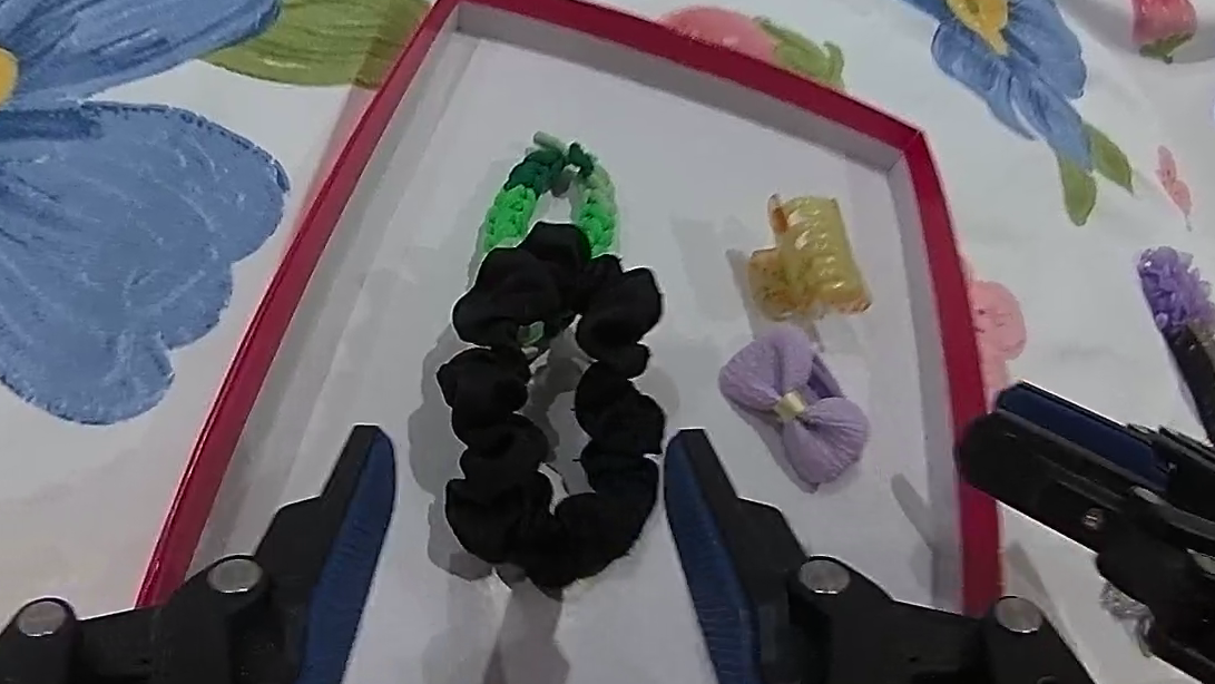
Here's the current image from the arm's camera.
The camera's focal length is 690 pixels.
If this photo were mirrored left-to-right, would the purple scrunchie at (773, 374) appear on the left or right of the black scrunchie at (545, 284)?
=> Left.
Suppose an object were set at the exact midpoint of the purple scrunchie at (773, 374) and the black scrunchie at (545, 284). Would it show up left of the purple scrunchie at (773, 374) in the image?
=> Yes.
